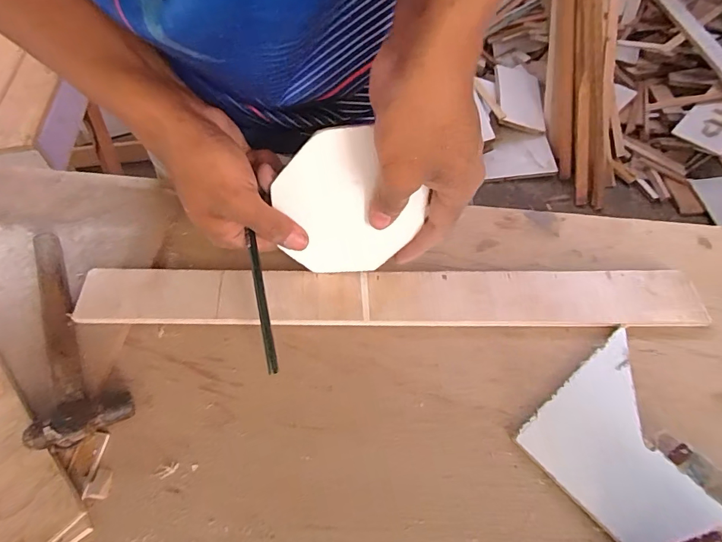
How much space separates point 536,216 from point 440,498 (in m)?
0.260

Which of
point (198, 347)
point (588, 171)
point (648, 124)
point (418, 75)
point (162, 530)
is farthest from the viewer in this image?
point (648, 124)

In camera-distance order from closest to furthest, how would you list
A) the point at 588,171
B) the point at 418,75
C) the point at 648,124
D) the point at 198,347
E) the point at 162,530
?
1. the point at 418,75
2. the point at 162,530
3. the point at 198,347
4. the point at 588,171
5. the point at 648,124

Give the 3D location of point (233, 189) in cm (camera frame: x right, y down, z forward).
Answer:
(-8.6, -5.5, 28.3)

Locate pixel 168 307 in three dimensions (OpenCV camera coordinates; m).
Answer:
(-0.152, 0.029, 0.330)

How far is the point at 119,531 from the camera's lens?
0.261m

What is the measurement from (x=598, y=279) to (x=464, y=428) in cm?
17.0

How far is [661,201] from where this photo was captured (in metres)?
1.499

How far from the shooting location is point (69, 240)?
0.371 meters

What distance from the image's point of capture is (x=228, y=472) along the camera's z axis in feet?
0.924

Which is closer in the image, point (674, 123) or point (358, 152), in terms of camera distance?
point (358, 152)

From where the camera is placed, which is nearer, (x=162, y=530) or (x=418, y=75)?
(x=418, y=75)

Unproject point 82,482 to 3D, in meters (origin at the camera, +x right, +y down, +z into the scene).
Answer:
(-0.184, 0.140, 0.272)

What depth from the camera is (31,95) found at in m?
0.778

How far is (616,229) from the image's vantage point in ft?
1.324

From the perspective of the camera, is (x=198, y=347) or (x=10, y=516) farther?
(x=198, y=347)

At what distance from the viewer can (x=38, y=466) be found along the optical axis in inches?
10.36

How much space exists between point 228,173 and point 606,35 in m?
1.619

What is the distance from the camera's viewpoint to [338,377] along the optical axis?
319 mm

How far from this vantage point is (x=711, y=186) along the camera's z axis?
1.593 metres

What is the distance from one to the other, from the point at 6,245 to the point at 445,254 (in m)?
0.398

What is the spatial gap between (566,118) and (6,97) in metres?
1.551

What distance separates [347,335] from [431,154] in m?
0.155
